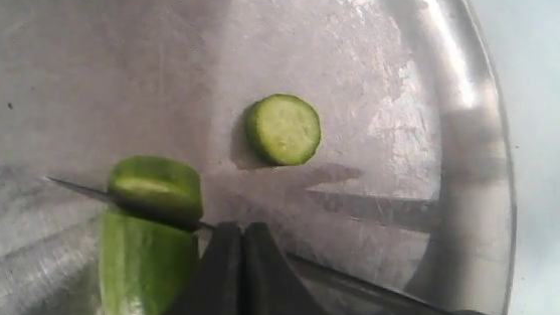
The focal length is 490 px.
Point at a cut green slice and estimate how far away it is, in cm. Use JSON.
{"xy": [282, 124], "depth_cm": 13.4}
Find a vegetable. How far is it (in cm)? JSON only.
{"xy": [148, 258], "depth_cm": 10.6}
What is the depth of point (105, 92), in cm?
12.5
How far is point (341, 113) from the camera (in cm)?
15.7
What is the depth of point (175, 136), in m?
0.131
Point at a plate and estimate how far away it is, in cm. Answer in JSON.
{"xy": [87, 38], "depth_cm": 12.6}
